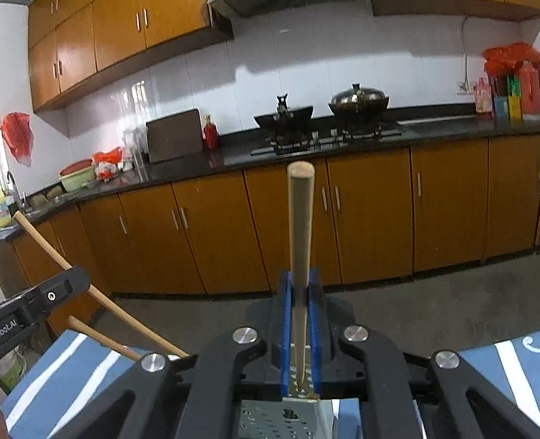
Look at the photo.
> camera distance: the spot at (503, 177) less than the spot at (442, 88)? True or false?
true
> What distance separates the spot at (151, 266) from the camera (feet)?
5.5 ft
> Distance from the spot at (498, 23) to the spot at (151, 266) (feet)?
9.2 ft
> Which sits closer to the camera, the spot at (331, 438) or the spot at (306, 135), in this frame?
the spot at (331, 438)
> Depth reading at the spot at (347, 134) (feet)?
4.5 ft
> I want to know how far the spot at (498, 23) is from the camera. Give it in feet.
4.0 ft
